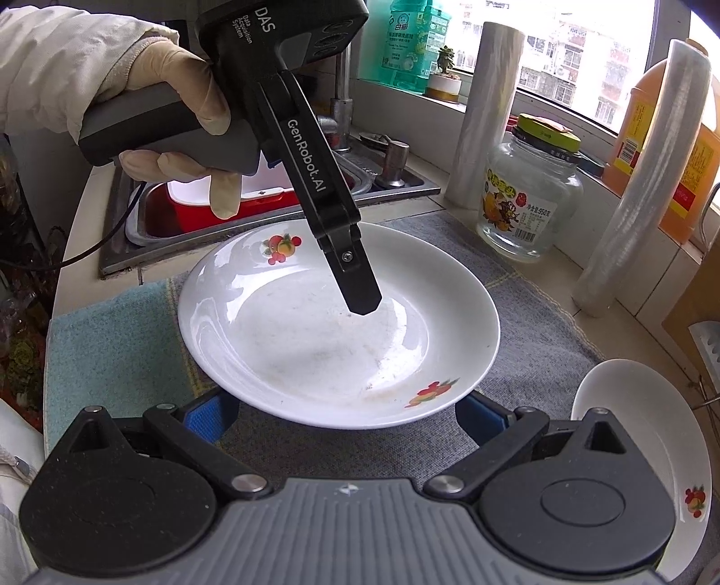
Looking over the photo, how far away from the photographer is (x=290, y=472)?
0.531ft

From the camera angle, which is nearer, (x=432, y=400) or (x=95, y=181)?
(x=432, y=400)

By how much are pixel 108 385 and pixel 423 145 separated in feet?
1.836

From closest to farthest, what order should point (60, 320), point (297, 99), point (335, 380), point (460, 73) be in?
point (297, 99) < point (335, 380) < point (60, 320) < point (460, 73)

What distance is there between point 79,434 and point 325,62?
0.868 m

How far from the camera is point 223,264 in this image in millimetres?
167

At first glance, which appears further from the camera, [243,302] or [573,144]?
[573,144]

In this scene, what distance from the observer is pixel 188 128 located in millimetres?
154

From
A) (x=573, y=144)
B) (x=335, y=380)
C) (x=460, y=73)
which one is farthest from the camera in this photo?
(x=460, y=73)

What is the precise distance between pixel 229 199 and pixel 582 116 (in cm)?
53.3

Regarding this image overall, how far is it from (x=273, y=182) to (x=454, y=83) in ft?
1.173

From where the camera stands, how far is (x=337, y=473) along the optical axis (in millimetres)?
164

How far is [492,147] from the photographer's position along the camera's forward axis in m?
0.321

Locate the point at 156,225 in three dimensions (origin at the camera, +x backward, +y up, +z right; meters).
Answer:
(-0.361, 0.105, -0.240)

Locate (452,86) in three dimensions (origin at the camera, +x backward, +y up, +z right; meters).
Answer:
(-0.467, 0.386, 0.180)

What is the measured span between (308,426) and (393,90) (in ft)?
1.958

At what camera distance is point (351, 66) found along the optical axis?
587 millimetres

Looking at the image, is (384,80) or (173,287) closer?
(173,287)

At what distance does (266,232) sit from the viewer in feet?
0.625

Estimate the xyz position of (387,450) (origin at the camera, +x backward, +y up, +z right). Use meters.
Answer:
(-0.174, -0.079, 0.022)

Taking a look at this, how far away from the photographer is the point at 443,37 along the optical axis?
0.458 meters

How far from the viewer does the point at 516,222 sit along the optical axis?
308mm

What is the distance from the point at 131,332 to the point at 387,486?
235 millimetres
